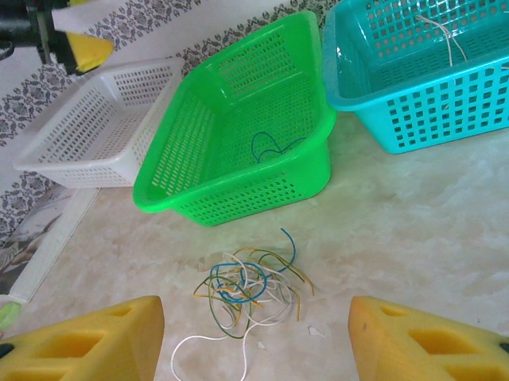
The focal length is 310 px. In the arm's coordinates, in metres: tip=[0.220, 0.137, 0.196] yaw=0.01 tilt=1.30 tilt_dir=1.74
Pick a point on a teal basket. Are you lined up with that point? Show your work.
Teal basket: at (413, 104)
Going straight down, the gripper lands: below the picture
Offset right in the picture ≈ 0.101 m
Offset up in the picture ≈ 0.205 m
Picture right, in the arm's axes = (cos(yaw), sin(yaw)) = (cos(0.01), sin(0.01)) = (1.000, 0.010)
Picture up, in the arm's axes = (-sin(yaw), cos(yaw)) = (-0.010, 1.000)
Move = offset right × picture right + offset up × picture up = 0.101 × (1.000, 0.010) + 0.205 × (-0.010, 1.000) = (0.099, 0.206) m
New position = tip + move = (0.220, 0.137) + (0.099, 0.206) = (0.319, 0.343) m
Distance to move = √(0.099² + 0.206²) = 0.229 m
Lined up (within 0.02 m)? 0.229 ≥ 0.02, so no
